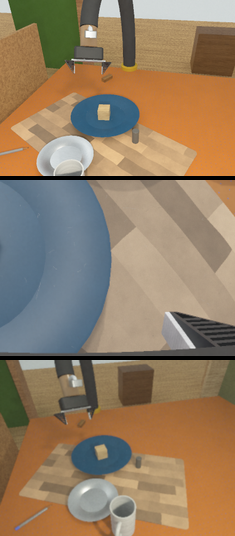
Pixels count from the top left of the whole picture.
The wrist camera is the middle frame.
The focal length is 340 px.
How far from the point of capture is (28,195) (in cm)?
28.8

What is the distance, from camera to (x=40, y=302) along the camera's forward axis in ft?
0.88

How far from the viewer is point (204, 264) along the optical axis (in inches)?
13.59

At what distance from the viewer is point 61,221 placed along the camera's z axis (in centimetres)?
28.9

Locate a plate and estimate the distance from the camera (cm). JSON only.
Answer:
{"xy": [24, 259], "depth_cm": 27.5}

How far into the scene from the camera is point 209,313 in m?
0.33

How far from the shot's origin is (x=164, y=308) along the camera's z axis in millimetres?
316

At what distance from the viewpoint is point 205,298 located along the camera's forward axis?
0.34 meters
